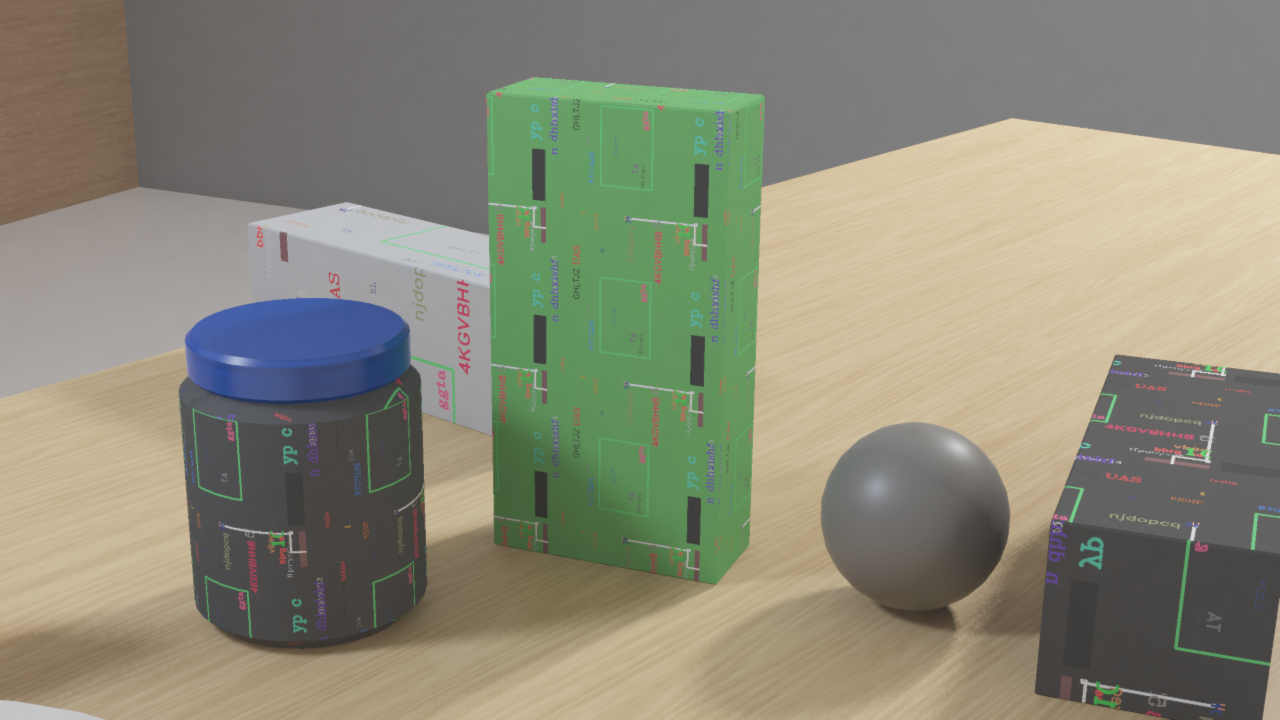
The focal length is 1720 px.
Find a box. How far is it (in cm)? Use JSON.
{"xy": [624, 321], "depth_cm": 61.5}
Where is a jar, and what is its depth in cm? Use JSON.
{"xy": [304, 471], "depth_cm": 55.7}
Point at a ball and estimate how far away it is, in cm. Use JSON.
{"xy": [915, 516], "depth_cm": 57.9}
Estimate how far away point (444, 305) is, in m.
0.776
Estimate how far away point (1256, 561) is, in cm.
52.0
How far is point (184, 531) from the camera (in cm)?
67.4
